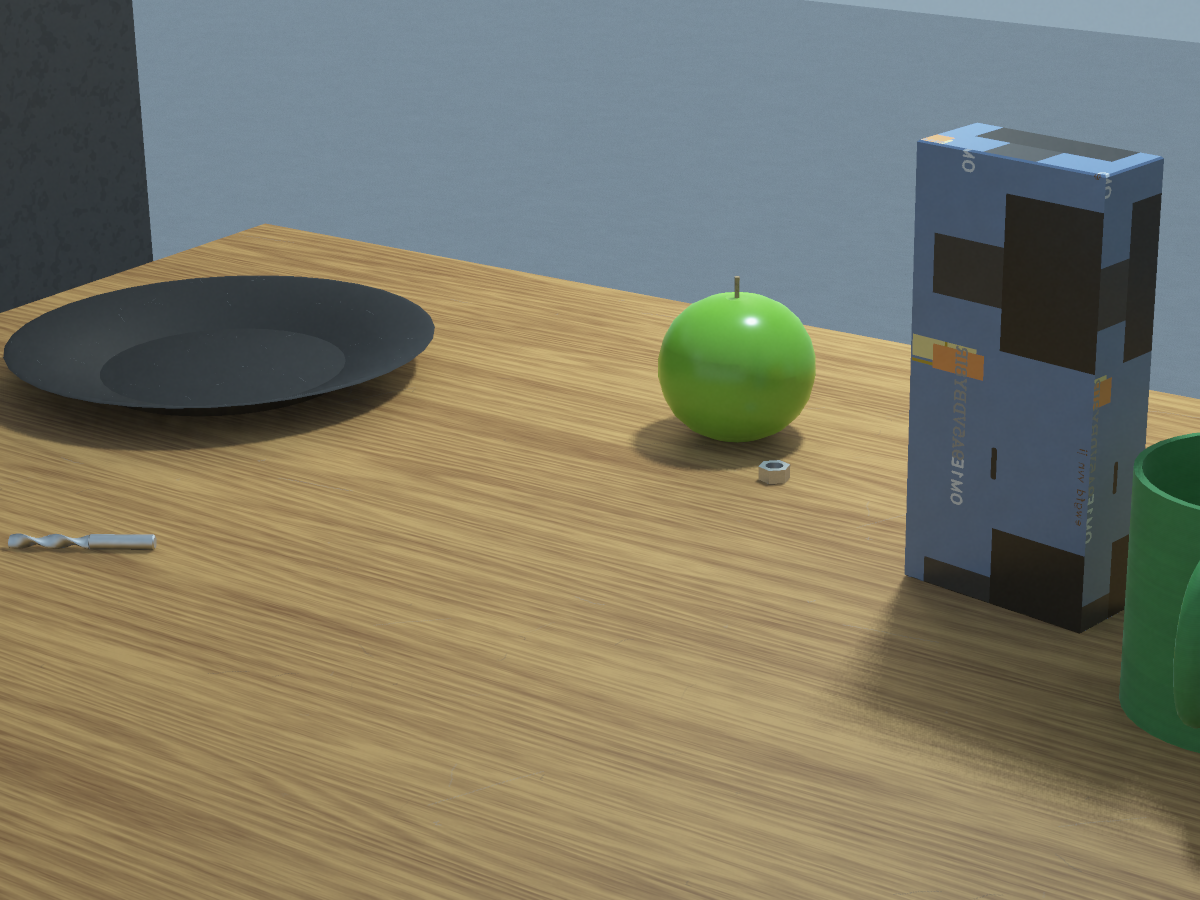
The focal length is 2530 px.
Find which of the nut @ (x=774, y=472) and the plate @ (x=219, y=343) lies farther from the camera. The plate
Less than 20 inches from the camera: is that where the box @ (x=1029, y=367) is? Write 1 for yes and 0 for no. 0
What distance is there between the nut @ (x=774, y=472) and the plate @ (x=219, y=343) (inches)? 13.8 inches
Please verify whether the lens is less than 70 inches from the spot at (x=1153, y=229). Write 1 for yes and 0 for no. 1
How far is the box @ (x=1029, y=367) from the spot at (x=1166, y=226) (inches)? 131.0 inches
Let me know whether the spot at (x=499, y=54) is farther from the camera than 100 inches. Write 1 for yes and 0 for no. 1
